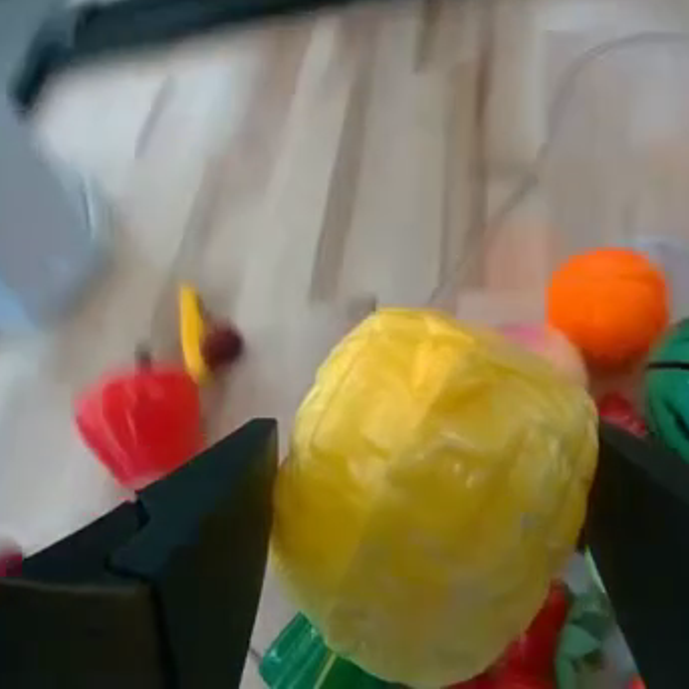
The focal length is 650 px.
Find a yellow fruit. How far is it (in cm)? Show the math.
Position in the image: (436, 471)
Edges: (294, 433), (562, 567)
Span in pixels = √((562 − 294)² + (567 − 433)²) = 300 px
Actual span ≈ 4.2 cm
Distance from the camera = focal length × actual span / span in pixels = 650 × 4.2 / 300 = 9.1 cm
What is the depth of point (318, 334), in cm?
35.5
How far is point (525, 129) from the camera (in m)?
0.38
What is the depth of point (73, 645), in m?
0.05
